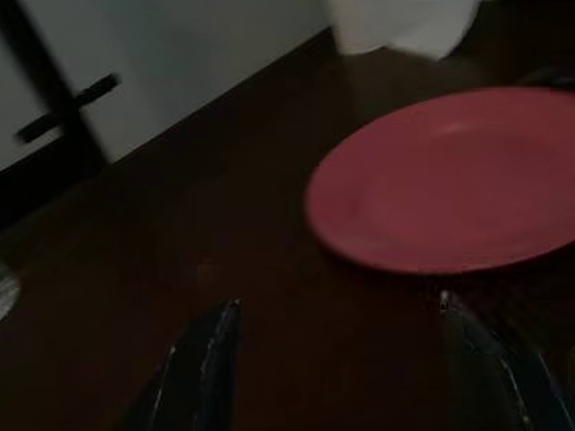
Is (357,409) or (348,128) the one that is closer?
(357,409)

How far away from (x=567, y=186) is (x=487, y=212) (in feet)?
0.161

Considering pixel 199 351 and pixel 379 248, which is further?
pixel 379 248

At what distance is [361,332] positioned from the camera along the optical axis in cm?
30.0

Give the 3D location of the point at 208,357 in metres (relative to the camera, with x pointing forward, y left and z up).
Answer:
(0.085, 0.012, -0.022)

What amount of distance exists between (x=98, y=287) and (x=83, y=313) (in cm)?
2.7

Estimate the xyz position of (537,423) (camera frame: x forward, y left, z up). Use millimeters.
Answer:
(72, -33, -27)

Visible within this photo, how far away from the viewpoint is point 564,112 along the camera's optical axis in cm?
40.1

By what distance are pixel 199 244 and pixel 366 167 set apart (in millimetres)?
139

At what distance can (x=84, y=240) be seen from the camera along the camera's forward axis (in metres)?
0.488

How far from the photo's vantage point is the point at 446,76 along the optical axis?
1.768ft

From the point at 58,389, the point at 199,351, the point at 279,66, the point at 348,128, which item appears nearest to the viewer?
the point at 199,351

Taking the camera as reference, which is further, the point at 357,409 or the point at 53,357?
the point at 53,357

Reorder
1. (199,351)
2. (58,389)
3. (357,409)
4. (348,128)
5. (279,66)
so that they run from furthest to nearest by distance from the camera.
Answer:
1. (279,66)
2. (348,128)
3. (58,389)
4. (357,409)
5. (199,351)

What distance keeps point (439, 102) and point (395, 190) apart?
0.349 feet

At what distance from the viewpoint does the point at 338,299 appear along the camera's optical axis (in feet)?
1.077

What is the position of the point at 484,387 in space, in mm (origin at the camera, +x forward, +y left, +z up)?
(85, -30, -26)

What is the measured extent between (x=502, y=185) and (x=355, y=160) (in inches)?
4.55

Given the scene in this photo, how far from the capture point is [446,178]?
1.309 ft

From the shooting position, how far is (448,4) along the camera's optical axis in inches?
22.87

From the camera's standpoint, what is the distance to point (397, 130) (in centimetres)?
45.9

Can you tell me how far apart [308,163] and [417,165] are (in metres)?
0.096

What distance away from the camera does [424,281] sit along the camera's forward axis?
1.039 feet
